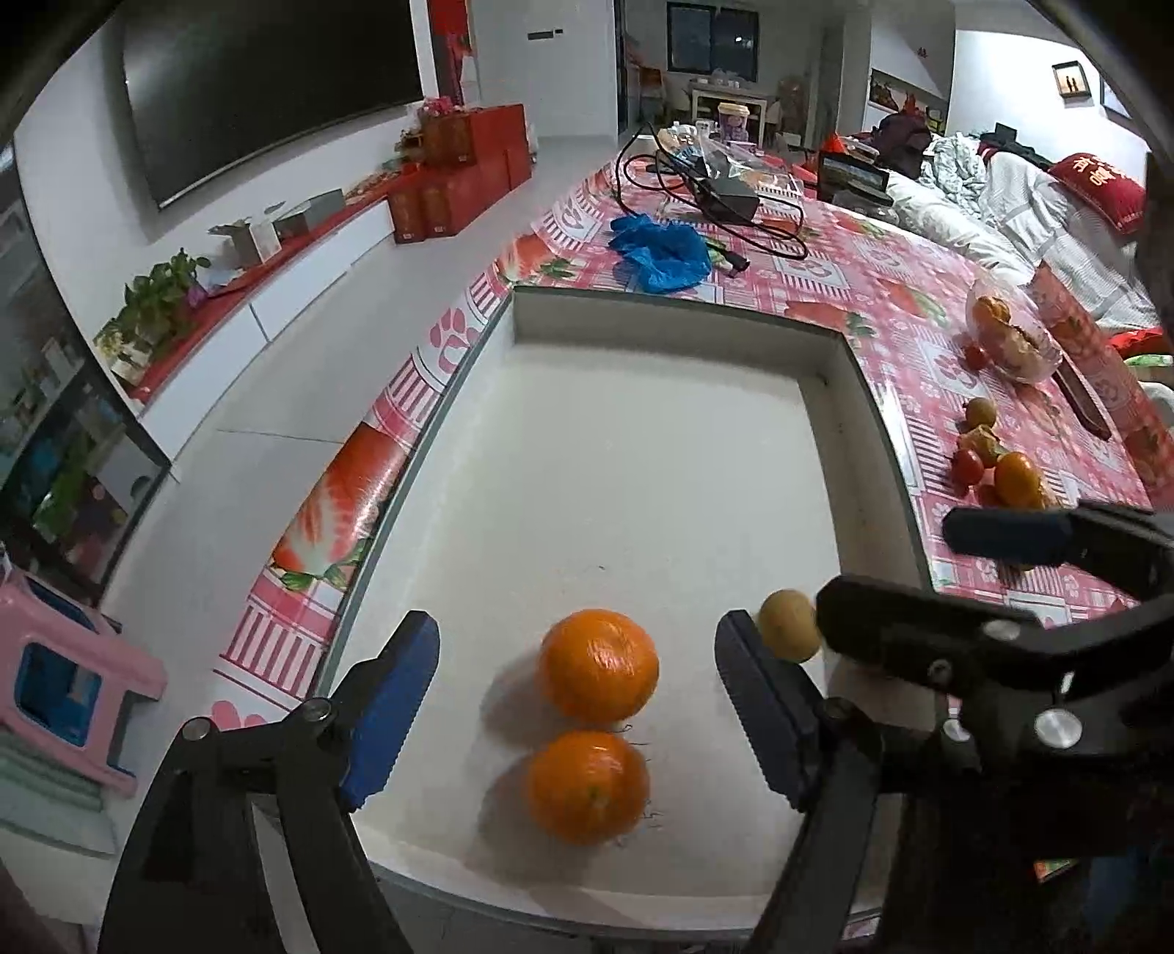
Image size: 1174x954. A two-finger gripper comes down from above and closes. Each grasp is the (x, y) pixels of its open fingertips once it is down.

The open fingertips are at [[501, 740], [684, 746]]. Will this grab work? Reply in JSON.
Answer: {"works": true}

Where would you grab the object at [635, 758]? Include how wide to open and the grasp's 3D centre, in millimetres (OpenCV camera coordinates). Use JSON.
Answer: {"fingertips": [[511, 726], [678, 738]], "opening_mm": 55, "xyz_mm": [6, 76, 133]}

